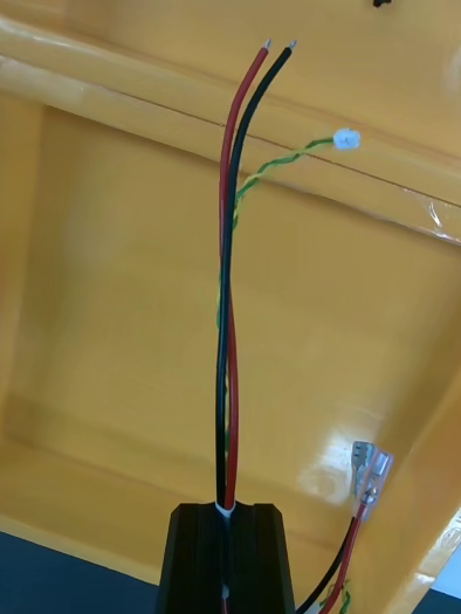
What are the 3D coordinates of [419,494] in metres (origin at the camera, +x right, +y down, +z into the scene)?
(0.127, 0.126, 0.314)

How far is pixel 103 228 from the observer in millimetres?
299

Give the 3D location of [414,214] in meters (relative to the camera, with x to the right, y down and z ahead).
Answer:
(0.084, -0.042, 0.210)

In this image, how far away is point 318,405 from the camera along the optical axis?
1.089ft

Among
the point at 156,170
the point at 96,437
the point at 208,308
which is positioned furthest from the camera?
the point at 96,437

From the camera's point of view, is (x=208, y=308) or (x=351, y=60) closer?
(x=351, y=60)

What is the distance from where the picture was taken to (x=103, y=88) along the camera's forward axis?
20.5cm

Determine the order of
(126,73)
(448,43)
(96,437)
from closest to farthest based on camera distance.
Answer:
(126,73) < (448,43) < (96,437)

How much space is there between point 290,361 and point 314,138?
0.535ft

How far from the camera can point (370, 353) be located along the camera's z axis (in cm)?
31.1

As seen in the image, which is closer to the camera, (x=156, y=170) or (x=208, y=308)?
(x=156, y=170)

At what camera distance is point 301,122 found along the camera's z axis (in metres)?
0.202

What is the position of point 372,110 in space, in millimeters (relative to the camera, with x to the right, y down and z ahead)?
(79, -109, 252)

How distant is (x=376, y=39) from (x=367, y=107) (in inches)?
1.32

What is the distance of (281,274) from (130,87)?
0.144 m

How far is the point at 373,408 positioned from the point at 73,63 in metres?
0.279

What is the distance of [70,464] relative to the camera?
0.376 meters

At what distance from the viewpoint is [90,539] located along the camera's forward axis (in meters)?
0.327

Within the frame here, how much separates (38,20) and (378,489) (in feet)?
1.211

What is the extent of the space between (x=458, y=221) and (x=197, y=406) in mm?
218

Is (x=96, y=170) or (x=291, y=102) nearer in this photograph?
(x=291, y=102)

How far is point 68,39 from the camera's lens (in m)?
0.201

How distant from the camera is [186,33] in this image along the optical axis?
248 millimetres
